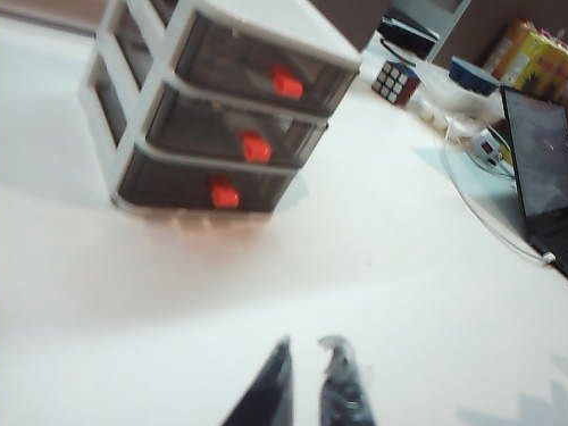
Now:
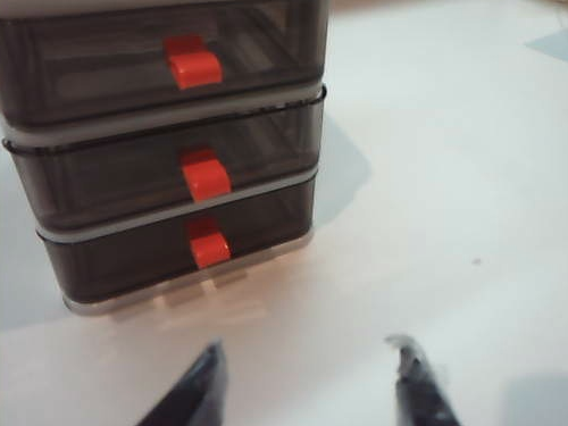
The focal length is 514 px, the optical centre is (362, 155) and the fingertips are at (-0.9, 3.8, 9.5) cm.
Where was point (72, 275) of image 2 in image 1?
[132, 182]
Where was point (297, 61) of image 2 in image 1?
[319, 102]
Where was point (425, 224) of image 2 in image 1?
[340, 233]
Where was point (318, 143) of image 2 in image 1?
[308, 155]
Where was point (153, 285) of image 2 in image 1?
[177, 209]
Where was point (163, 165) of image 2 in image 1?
[222, 132]
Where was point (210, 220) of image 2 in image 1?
[227, 179]
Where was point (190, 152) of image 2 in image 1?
[247, 130]
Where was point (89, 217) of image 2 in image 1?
[176, 146]
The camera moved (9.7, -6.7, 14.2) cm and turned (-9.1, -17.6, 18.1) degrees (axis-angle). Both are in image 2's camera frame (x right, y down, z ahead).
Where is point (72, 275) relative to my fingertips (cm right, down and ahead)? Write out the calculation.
Match in image 1: (132, 182)
Lens distortion: small
With the camera's turn undone = (132, 182) rotated by (9.1, 17.6, -18.1) degrees = (307, 143)
Parallax in x = 307 - 72 = 235 px
Pixels from centre = 307 - 362 = -55 px
Depth = (focal length × move right - pixels from centre × move ahead) / parallax = (514 × 9.7 - (-55) × 14.2) / 235 = (4985.8 - (-781)) / 235 = 5766.8 / 235 = 24.5 cm
Right of the camera = (x - centre x) × depth / focal length = (72 - 362) × 24.5 / 514 = -13.8 cm
Down from the camera = (y - centre y) × depth / focal length = (275 - 155) × 24.5 / 514 = 5.7 cm
Offset = (right, down, depth) - fingertips = (-13.8, 5.7, 24.5) - (-0.9, 3.8, 9.5) = (-12.9, 1.9, 15.0) cm
If I closed now, would that point be between the fingertips? no
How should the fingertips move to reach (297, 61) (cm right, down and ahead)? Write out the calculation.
Match in image 1: (319, 102)
Lens distortion: small
With the camera's turn undone = (319, 102) rotated by (9.1, 17.6, -18.1) degrees = (449, 8)
Parallax in x = 449 - 297 = 152 px
Pixels from centre = 449 - 362 = 87 px
Depth = (focal length × move right - pixels from centre × move ahead) / parallax = (514 × 9.7 - 87 × 14.2) / 152 = (4985.8 - 1235.4) / 152 = 3750.4 / 152 = 24.7 cm
Right of the camera = (x - centre x) × depth / focal length = (297 - 362) × 24.7 / 514 = -3.1 cm
Down from the camera = (y - centre y) × depth / focal length = (61 - 155) × 24.7 / 514 = -4.5 cm
Offset = (right, down, depth) - fingertips = (-3.1, -4.5, 24.7) - (-0.9, 3.8, 9.5) = (-2.2, -8.3, 15.2) cm
If I closed now, would that point be between the fingertips? no
